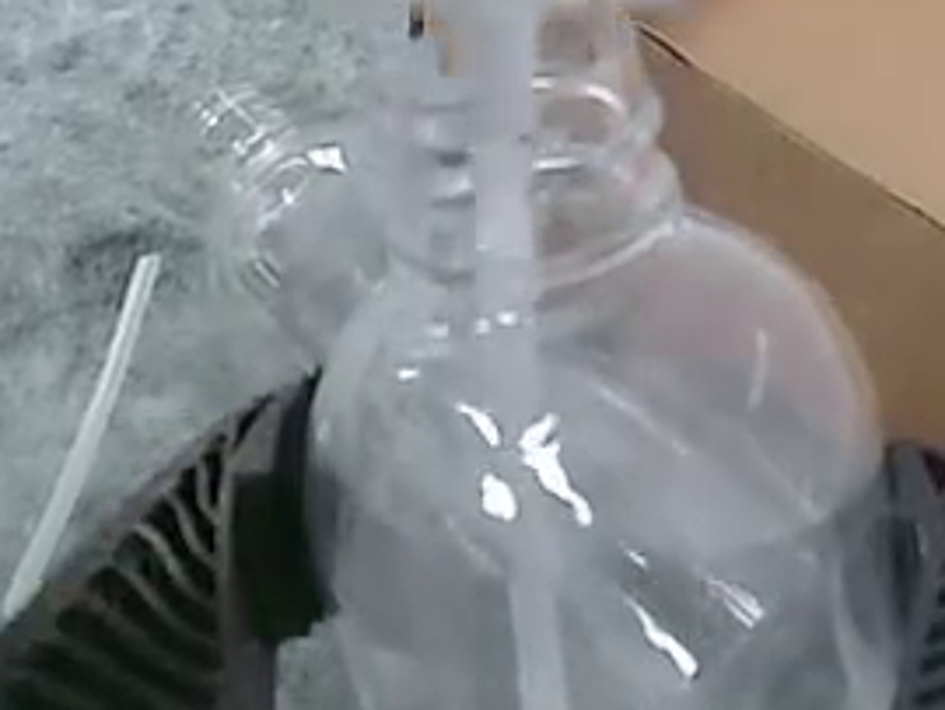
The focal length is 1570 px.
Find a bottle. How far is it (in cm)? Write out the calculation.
Pixel: (684, 473)
Edge pixels: (312, 510), (878, 477)
Span in the image = √((878 - 312)² + (510 - 477)²) = 567 px
True span ≈ 4.4 cm
Depth = focal length × true span / span in the image = 1570 × 4.4 / 567 = 12.2 cm
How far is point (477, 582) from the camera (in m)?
0.12
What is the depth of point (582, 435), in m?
0.12
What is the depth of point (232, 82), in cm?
30.4
